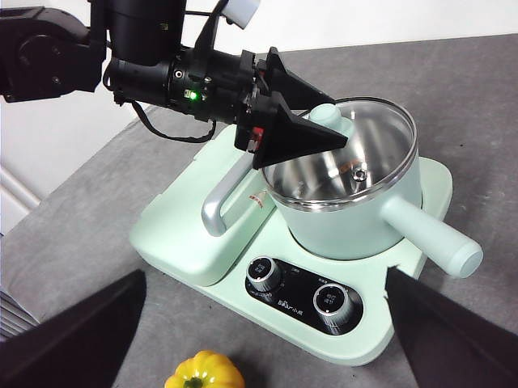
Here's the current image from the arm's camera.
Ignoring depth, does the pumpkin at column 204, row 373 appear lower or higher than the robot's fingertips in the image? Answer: The pumpkin at column 204, row 373 is lower in the image.
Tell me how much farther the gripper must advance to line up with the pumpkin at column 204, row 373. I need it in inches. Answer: The pumpkin at column 204, row 373: 6 in.
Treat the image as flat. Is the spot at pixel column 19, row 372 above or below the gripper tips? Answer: In the image, the spot at pixel column 19, row 372 is below the gripper tips.
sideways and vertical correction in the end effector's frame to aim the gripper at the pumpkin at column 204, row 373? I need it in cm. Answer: It's 6 cm to the left and 22 cm down in the gripper's frame.
